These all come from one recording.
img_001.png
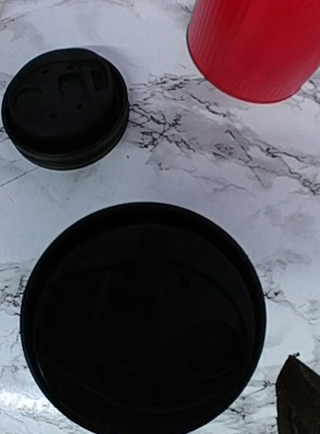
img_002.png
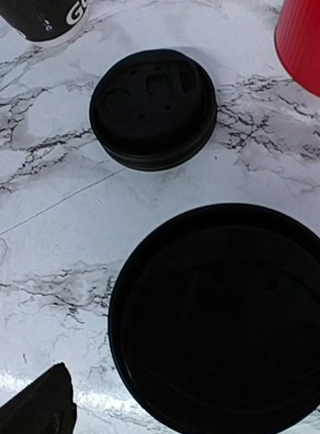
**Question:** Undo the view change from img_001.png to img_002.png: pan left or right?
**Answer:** right

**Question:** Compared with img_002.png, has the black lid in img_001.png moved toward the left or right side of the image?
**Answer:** left

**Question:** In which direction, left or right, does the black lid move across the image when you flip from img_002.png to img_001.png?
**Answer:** left

